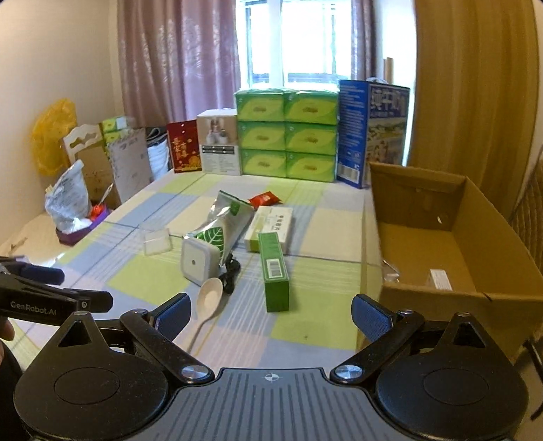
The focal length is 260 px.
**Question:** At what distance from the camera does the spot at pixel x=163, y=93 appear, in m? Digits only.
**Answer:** 1.599

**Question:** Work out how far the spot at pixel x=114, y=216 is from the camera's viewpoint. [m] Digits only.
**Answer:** 0.588

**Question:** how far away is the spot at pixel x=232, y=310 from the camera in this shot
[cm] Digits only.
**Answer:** 34.3

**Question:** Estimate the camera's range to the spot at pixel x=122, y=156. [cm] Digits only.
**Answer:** 121.9

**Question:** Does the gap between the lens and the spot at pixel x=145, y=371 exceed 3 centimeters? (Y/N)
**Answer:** Y

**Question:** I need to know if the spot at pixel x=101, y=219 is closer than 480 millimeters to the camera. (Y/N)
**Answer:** N

